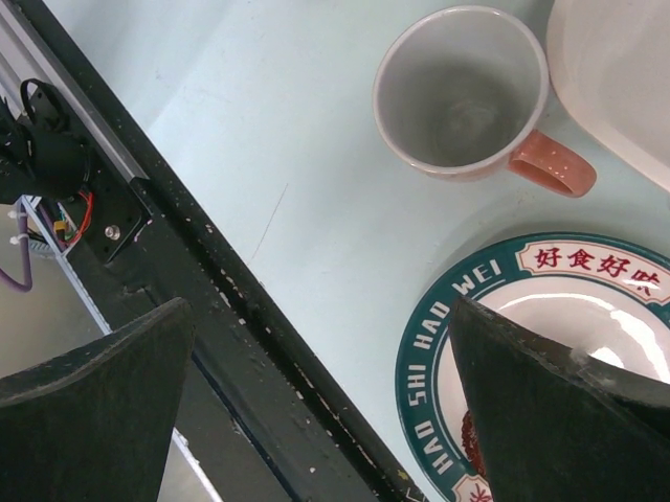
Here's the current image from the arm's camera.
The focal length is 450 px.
Q: Tell me the distance from the viewpoint to pixel column 59, row 321. Use inches. Number only.
A: 17.8
Q: How far off is the mug near column 467, row 94 from whoever took this picture? Use inches. Number only.
A: 11.4
Q: I want to know how far pixel column 184, row 322 is from the camera. Use inches. Number only.
A: 5.3
Q: What's the depth to the plate near column 544, row 267? Use inches. Number only.
A: 11.2
